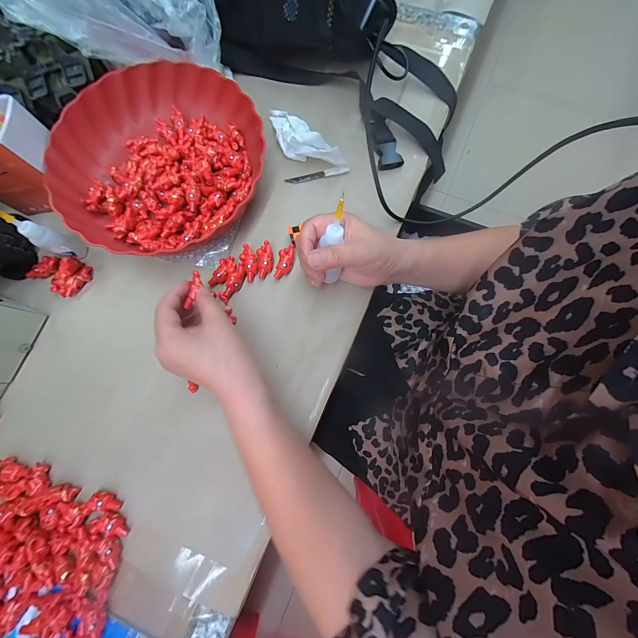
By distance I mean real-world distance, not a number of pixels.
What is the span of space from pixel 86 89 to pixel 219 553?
0.541m

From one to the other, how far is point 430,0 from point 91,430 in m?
0.758

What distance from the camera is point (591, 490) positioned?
0.445 ft

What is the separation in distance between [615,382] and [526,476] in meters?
0.070

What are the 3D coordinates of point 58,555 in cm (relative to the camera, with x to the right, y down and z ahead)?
(-25.5, 23.1, 27.0)

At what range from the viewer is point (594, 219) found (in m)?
0.190

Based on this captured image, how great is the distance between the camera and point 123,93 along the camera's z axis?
1.137ft

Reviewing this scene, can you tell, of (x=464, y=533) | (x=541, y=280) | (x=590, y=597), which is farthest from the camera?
(x=541, y=280)

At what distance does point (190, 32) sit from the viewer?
33.6 cm

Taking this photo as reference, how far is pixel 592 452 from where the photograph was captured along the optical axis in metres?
0.138

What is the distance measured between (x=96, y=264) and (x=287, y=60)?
378 millimetres

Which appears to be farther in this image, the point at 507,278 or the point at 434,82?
the point at 434,82

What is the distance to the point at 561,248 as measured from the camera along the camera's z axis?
0.208m

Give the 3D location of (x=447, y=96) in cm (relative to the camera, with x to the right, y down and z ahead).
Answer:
(17.4, -30.0, 37.2)

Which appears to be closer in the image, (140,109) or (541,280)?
(541,280)

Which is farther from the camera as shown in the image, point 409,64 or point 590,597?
point 409,64

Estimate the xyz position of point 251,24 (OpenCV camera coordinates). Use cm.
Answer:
(-8.5, -37.4, 35.1)

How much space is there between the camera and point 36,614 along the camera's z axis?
25.9 centimetres

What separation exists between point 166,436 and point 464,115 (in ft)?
6.335

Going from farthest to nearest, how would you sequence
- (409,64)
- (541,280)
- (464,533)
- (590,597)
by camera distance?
(409,64) → (541,280) → (464,533) → (590,597)

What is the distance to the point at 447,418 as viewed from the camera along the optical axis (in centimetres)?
22.8

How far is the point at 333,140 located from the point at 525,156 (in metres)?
1.912

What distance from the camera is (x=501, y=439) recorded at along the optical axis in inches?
7.49
